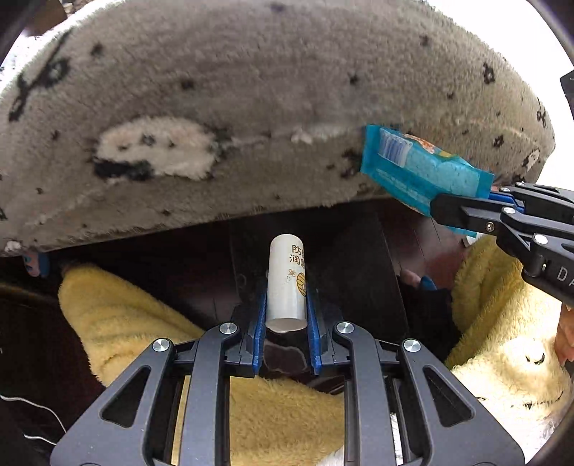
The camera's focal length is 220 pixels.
The distance between the lens and the small white tube at (286, 281) is 4 in.
The blue snack wrapper at (419, 168) has a depth from the camera of 4 in.
The nearer to the camera, of the point at (238, 61) and the shaggy grey blanket at (250, 107), is the point at (238, 61).
The vector from the blue snack wrapper at (419, 168) to the shaggy grey blanket at (250, 107) has a length of 4 in.
The estimated depth of the point at (291, 395) from the camera is 7 in.
Going straight from the small white tube at (286, 281) to the point at (238, 61) covers 5 in.
The range from the camera to the point at (310, 64) is 4 in.
